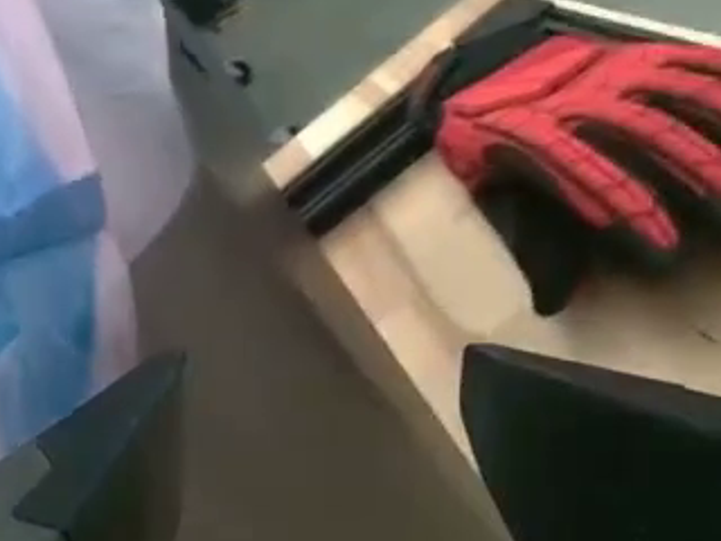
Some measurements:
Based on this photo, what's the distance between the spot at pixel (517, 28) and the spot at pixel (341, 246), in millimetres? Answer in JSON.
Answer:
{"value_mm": 197}
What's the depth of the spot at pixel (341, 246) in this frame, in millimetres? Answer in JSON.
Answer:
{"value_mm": 534}
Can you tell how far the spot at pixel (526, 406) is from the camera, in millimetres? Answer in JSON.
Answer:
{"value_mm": 90}
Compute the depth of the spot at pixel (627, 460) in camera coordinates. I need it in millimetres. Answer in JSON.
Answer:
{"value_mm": 74}
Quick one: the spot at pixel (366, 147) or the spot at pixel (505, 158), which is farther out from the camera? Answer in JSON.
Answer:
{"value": "spot at pixel (366, 147)"}
